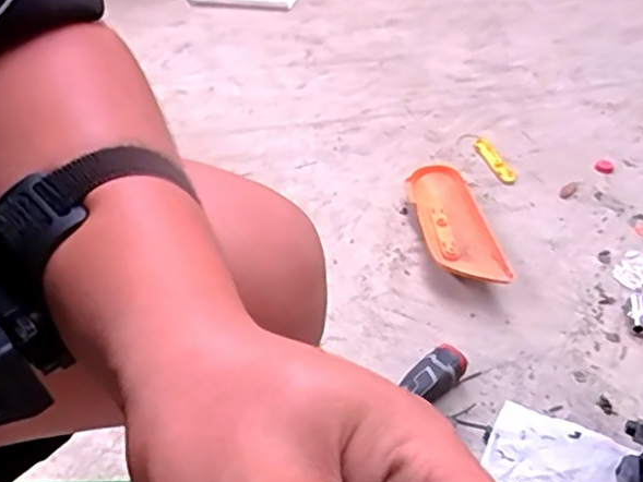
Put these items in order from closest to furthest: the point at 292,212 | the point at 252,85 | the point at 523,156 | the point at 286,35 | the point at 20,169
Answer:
the point at 20,169, the point at 292,212, the point at 523,156, the point at 252,85, the point at 286,35

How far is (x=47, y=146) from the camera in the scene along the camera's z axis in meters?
0.273

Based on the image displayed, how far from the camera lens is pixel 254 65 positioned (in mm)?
1818

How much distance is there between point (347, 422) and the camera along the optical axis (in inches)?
6.23

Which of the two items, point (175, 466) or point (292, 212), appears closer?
point (175, 466)

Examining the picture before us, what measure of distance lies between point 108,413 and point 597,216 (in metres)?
1.164

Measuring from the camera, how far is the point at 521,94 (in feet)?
5.685

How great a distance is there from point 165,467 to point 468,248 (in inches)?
42.95

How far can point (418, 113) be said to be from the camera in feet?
5.391

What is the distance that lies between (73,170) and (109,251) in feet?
0.141

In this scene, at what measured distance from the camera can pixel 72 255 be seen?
23.6 centimetres

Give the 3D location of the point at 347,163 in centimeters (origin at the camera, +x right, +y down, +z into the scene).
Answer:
(5.5, -15.7, 145.3)

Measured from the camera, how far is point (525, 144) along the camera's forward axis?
4.959 ft

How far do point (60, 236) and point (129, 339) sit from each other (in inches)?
2.60

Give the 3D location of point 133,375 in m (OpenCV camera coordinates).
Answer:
(-0.052, 0.038, 0.187)

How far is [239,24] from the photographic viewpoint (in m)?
1.989

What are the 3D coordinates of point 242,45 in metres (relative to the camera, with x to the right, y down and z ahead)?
(-0.211, -0.515, 1.923)

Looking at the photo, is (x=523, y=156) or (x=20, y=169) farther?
(x=523, y=156)

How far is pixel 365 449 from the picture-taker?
155 mm

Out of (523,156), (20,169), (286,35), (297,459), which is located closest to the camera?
(297,459)

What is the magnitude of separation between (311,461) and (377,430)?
0.057ft

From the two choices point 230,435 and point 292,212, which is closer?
point 230,435

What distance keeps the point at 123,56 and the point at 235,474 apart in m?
0.241
